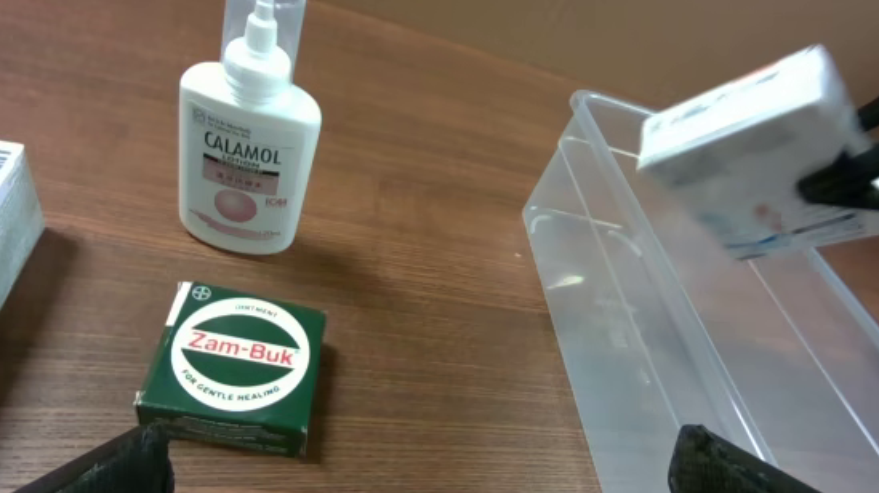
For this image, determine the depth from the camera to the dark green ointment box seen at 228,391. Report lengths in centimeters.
Approximately 20.5 centimeters.

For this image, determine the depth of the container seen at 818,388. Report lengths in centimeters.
Approximately 27.4 centimeters.

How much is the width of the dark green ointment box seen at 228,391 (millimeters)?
Approximately 64 millimeters.

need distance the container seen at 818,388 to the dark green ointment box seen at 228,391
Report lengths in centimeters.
Approximately 29.7 centimeters.

